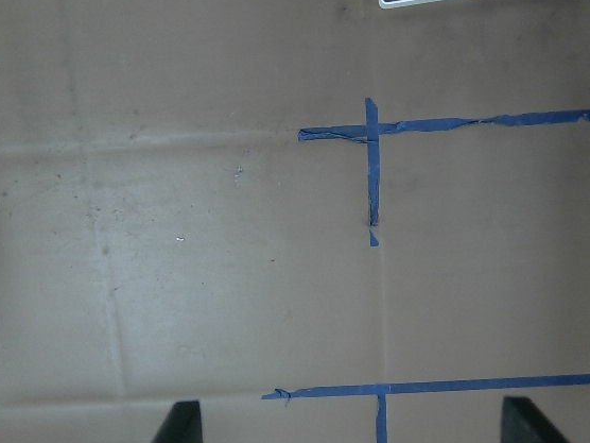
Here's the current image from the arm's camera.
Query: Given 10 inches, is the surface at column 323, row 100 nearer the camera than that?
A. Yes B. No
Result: B
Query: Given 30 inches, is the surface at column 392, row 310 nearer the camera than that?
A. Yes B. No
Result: A
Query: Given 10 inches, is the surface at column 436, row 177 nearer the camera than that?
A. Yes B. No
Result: B
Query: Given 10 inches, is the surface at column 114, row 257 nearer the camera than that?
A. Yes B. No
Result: B
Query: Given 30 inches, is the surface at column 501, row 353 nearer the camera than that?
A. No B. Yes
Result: B
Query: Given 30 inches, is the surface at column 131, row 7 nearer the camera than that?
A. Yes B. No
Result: A
